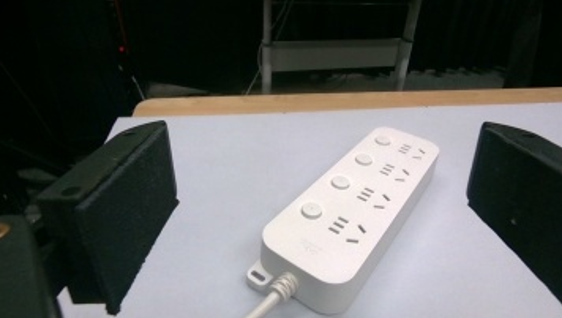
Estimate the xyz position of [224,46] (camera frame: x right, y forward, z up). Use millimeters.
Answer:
(-293, 1812, 592)

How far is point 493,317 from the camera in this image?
21.5cm

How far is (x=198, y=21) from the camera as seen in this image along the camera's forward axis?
68.45 inches

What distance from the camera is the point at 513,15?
2.457m

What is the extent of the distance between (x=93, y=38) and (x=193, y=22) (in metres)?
0.525

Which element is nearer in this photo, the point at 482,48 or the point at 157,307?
the point at 157,307

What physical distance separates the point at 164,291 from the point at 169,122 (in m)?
0.244

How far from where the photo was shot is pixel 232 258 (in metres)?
0.252

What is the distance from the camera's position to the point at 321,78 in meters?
2.306

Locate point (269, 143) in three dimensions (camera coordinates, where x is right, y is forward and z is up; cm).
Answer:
(-1.3, 38.9, 1.8)

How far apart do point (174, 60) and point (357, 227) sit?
5.911 feet

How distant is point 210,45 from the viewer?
5.916 ft

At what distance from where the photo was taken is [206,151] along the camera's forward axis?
374 millimetres

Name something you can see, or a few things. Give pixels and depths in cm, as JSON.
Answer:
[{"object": "power strip", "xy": [352, 215], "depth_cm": 24.8}]

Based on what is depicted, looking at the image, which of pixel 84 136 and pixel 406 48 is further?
pixel 406 48

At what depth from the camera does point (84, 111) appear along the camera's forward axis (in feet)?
4.832

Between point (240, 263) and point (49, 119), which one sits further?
point (49, 119)

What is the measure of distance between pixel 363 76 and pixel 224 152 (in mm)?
2197
